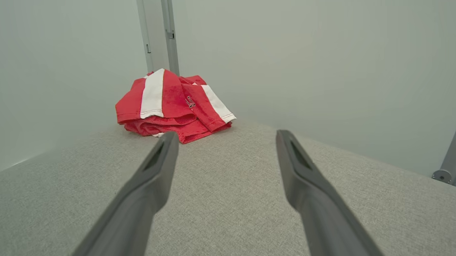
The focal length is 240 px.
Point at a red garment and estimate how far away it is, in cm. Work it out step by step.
Location: (171, 103)
Endpoints: (124, 96), (234, 118)
Apparent span = √((234 - 124)² + (118 - 96)²) = 112 px
Real span ≈ 22.6 cm
Depth = focal length × real span / apparent span = 240 × 22.6 / 112 = 48.4 cm
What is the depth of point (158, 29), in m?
1.025
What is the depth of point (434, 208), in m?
0.278
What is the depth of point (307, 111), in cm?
72.9
